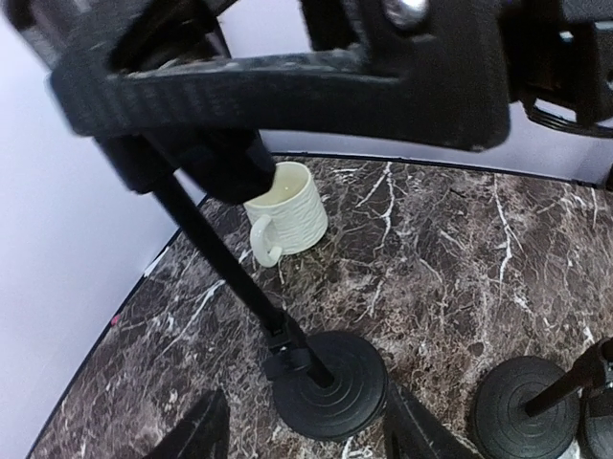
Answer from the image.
### left/right + up/down from the gripper's centerline to the stand at <527, 410>
right by 192 millimetres and down by 136 millimetres

### camera to the stand at <527, 410> distance pls
203 millimetres

### How much does the wrist need to advance for the fingertips to be even with the white ribbed mug?
300 millimetres

### does the gripper need to shift left to line up with the white ribbed mug
yep

